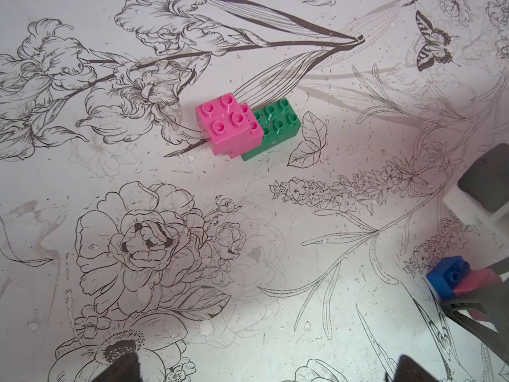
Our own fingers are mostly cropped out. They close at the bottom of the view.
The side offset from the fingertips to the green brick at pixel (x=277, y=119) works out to 0.4 in right.
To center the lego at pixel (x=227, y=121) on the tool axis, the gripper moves 1.2 in left and 2.6 in up.
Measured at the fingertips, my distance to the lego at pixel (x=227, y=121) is 6.3 in.
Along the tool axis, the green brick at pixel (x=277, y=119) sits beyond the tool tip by 7.6 in.
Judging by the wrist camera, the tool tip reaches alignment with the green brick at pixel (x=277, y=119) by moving up.
